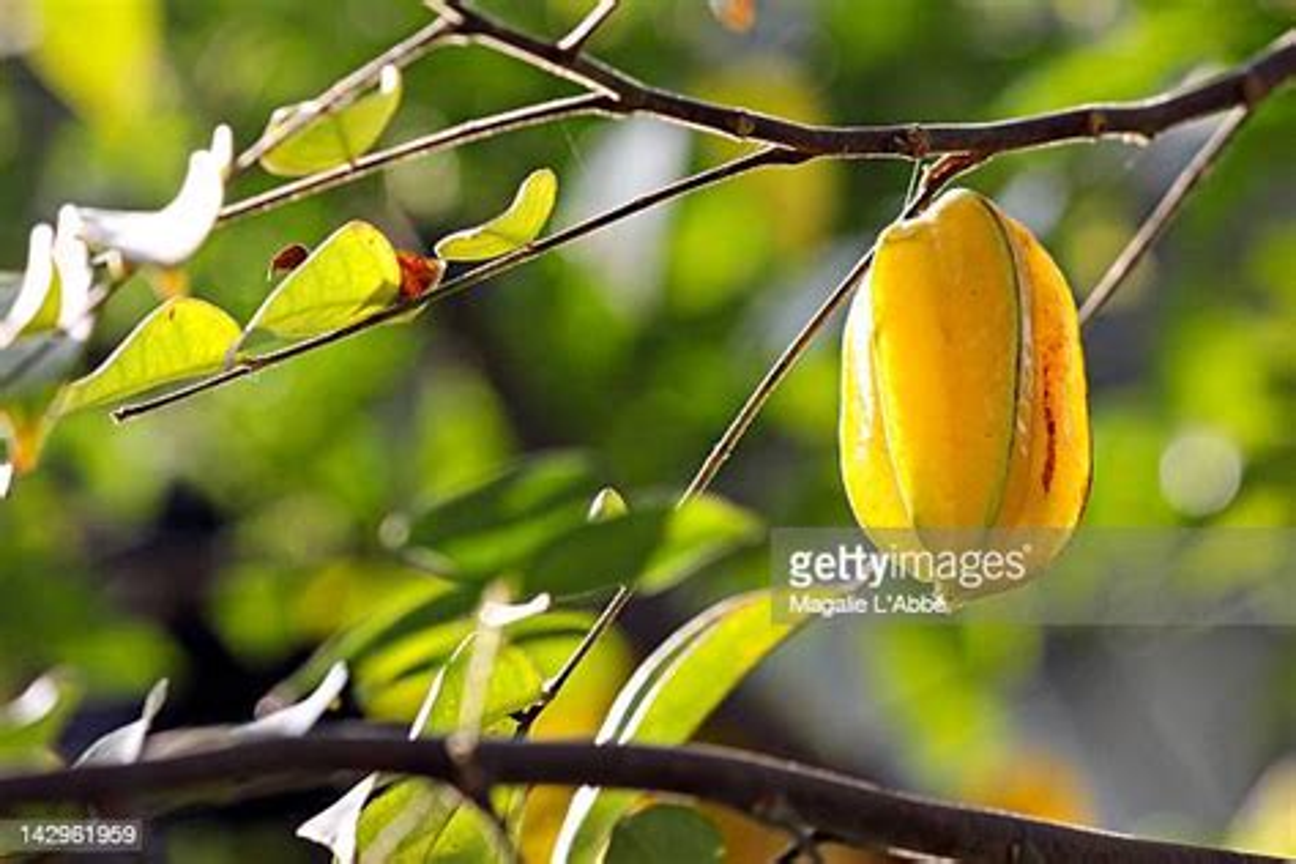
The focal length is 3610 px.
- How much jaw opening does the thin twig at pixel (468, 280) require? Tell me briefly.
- About 0.3 cm, judging by the image.
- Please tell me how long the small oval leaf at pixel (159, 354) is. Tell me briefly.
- About 4.4 cm, I think.
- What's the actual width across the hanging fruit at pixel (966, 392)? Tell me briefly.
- Just about 5.6 cm.
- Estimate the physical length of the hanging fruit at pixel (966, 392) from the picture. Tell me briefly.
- About 9.5 cm.
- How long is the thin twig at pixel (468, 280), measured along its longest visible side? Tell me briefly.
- That's around 16.5 cm.
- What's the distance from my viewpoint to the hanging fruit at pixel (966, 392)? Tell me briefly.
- The camera is 85.8 cm from the hanging fruit at pixel (966, 392).
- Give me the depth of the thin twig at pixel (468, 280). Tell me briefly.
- Looks like 81.2 cm.
